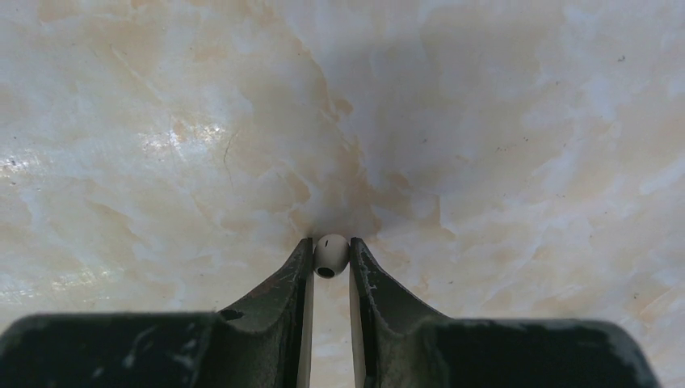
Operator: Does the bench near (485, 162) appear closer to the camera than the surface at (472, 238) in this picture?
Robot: Yes.
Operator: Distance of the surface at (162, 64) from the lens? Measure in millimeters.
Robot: Around 102 mm.
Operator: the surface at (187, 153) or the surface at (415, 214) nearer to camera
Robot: The surface at (187, 153).
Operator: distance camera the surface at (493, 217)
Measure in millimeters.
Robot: Around 157 mm.
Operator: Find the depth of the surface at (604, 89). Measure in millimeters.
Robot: Around 126 mm.
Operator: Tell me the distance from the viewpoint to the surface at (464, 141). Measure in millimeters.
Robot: Around 131 mm.
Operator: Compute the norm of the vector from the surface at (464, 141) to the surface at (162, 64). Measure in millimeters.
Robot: Around 104 mm.
